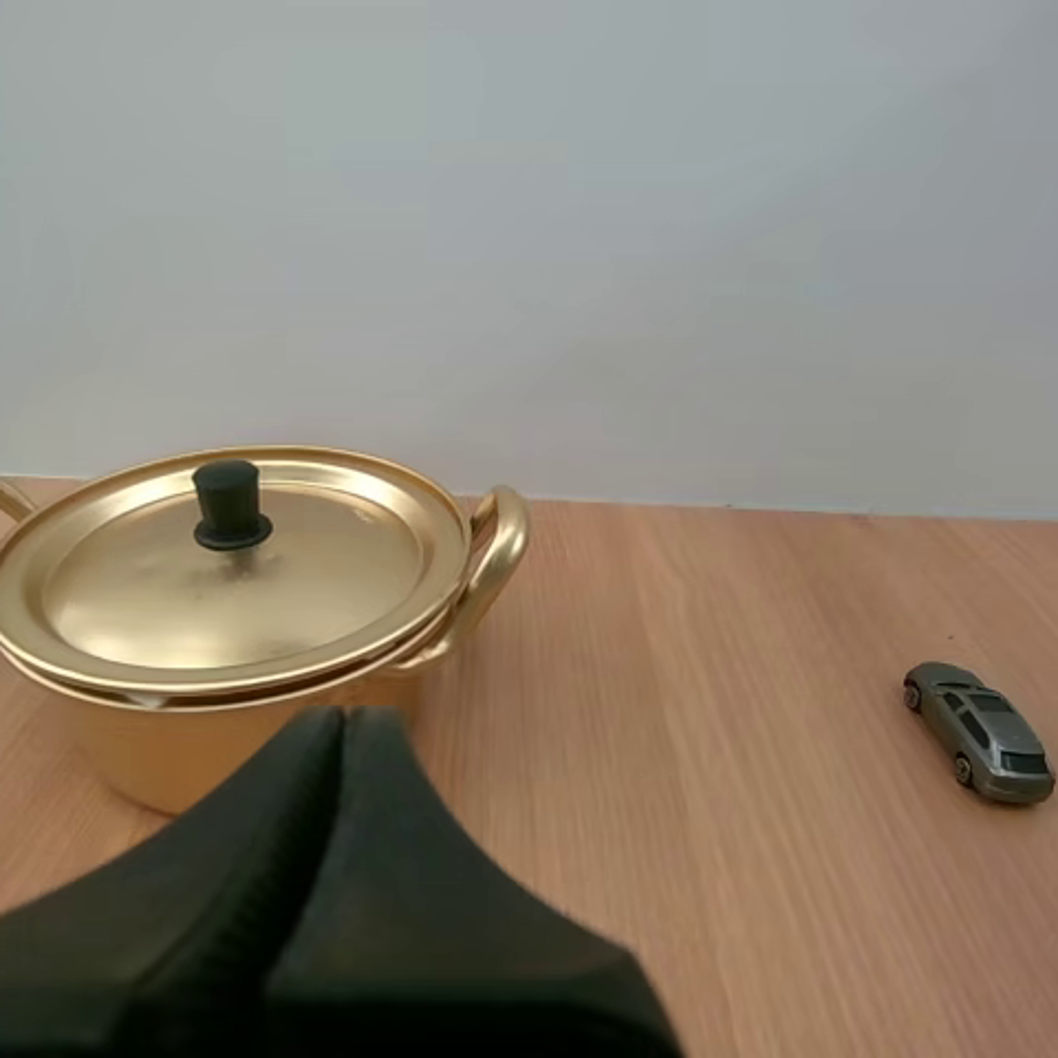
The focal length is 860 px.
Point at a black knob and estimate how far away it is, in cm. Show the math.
Position in the image: (234, 523)
Edges: (230, 461), (234, 549)
Span in the image = √((234 − 230)² + (549 − 461)²) = 88 px
Actual span ≈ 3.0 cm
Depth = focal length × actual span / span in the image = 860 × 3.0 / 88 = 29.3 cm
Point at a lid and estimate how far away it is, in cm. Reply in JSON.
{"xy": [274, 571], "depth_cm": 28.5}
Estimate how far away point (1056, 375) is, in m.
0.445
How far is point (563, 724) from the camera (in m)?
0.334
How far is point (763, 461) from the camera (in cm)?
48.0
